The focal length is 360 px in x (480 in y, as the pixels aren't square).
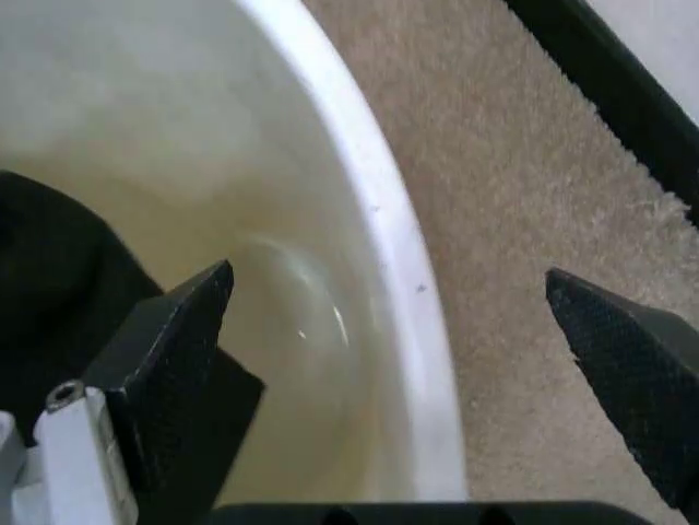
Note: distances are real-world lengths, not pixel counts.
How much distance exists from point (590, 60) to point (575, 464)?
0.278 metres

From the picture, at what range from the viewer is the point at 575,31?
322mm

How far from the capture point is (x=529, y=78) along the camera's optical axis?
0.356 m

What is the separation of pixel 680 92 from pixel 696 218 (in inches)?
3.81

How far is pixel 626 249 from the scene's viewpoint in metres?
0.330

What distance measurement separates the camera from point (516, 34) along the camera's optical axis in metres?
0.365

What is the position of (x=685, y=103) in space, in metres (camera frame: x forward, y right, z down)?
(0.282, 0.273, -0.098)

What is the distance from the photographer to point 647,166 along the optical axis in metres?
0.331

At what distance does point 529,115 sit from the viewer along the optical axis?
35.2 centimetres

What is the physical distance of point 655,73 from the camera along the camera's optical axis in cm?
28.7

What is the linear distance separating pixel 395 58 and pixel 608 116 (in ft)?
0.693

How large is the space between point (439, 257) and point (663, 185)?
21.4cm

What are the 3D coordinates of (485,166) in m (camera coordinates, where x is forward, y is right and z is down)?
(0.351, 0.138, -0.074)

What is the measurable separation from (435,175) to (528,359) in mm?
158

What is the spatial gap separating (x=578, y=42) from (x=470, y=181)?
0.435 ft

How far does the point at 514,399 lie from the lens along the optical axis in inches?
12.83

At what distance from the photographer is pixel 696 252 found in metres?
0.323

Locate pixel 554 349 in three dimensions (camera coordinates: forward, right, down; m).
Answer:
(0.327, 0.193, 0.058)
